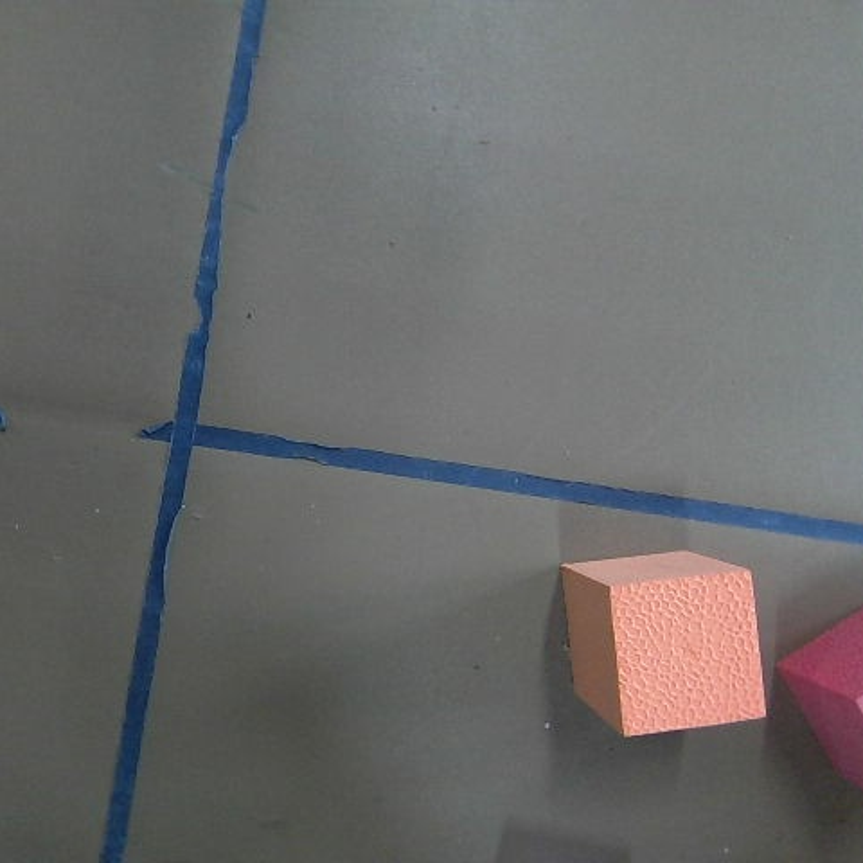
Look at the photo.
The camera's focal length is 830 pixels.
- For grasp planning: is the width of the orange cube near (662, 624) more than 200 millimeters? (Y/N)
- N
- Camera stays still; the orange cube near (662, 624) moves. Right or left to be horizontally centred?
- left
